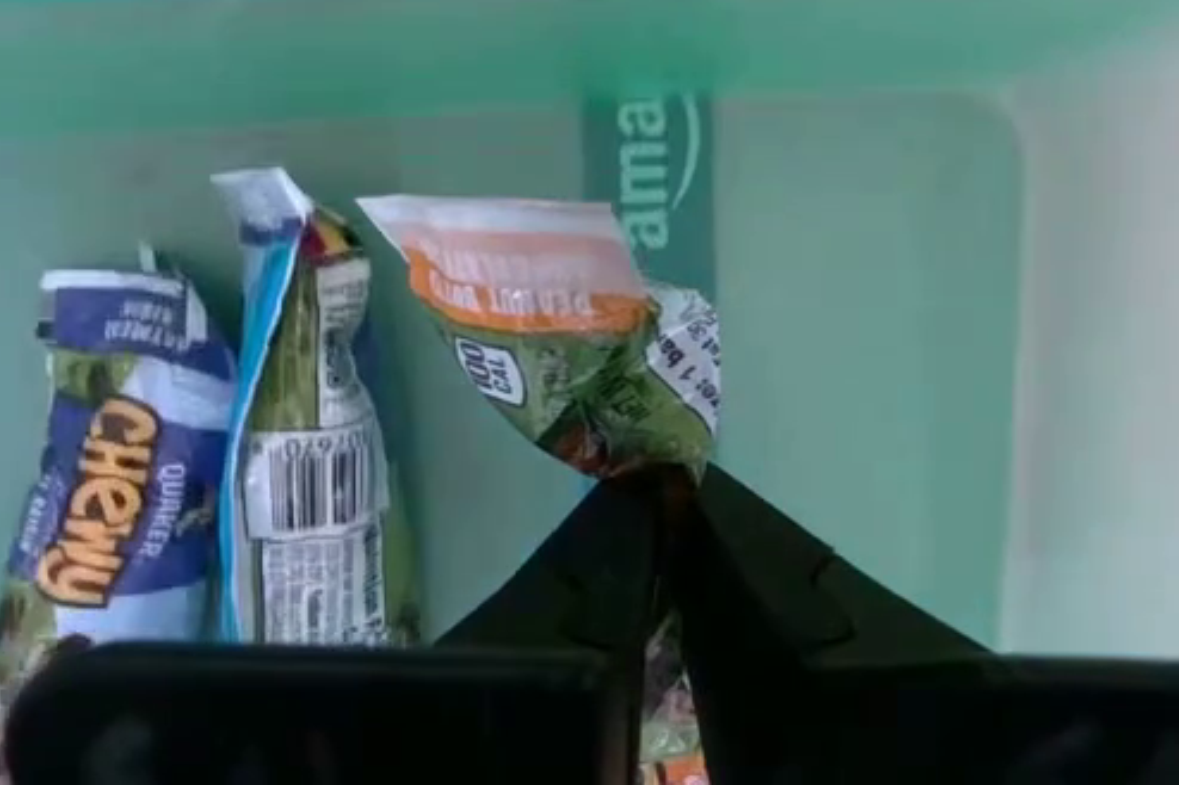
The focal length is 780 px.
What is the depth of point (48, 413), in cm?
13.9
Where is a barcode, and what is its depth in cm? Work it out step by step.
Location: (318, 466)
Endpoints: (270, 486), (370, 478)
Size in pixels = √((370 − 270)² + (486 − 478)²) = 100 px
Actual size ≈ 1.5 cm
Distance = focal length × actual size ÷ size in pixels = 780 × 1.5 ÷ 100 = 11.7 cm
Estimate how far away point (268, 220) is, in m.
0.116
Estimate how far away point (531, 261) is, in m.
0.089
